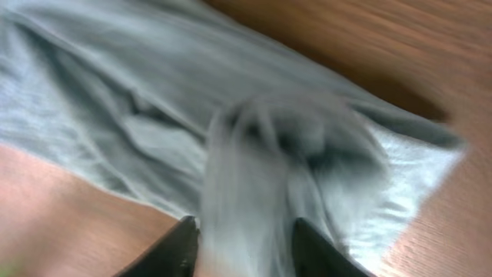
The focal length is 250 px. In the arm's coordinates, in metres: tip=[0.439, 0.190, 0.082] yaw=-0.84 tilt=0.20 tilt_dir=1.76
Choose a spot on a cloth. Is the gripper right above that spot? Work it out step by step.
Cloth: pixel (156, 98)
Spot straight below the gripper: (266, 147)
Error right in the picture ≈ -0.075 m
Error up in the picture ≈ 0.035 m
Picture right, in the arm's axes = (cos(yaw), sin(yaw)) = (cos(-0.84), sin(-0.84)) = (0.667, -0.745)
Picture up, in the arm's axes = (-sin(yaw), cos(yaw)) = (0.745, 0.667)
Move = error right × picture right + error up × picture up = -0.075 × (0.667, -0.745) + 0.035 × (0.745, 0.667) = (-0.024, 0.079) m
Goal = tip + move = (0.439, 0.190) + (-0.024, 0.079) = (0.415, 0.269) m
Distance to move = √((-0.024)² + 0.079²) = 0.083 m
Lined up (within 0.02 m)? 0.083 ≥ 0.02, so no
